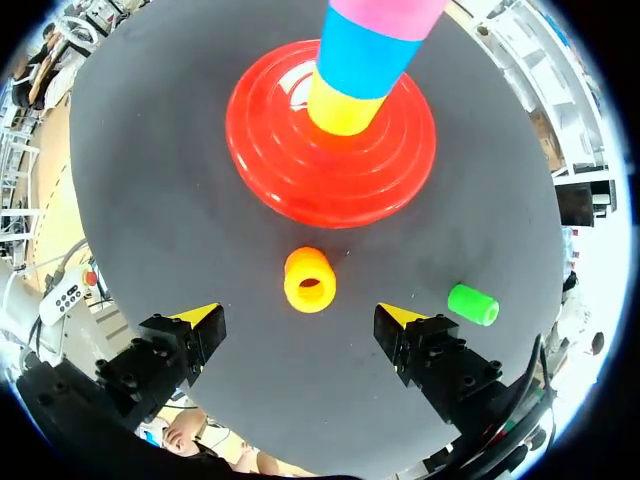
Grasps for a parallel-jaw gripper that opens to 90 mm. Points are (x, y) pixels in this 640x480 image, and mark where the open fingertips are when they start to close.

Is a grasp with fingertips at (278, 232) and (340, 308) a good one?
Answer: Yes

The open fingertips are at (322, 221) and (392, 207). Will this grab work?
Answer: No

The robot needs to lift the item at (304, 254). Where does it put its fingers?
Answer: [[270, 280], [344, 266]]

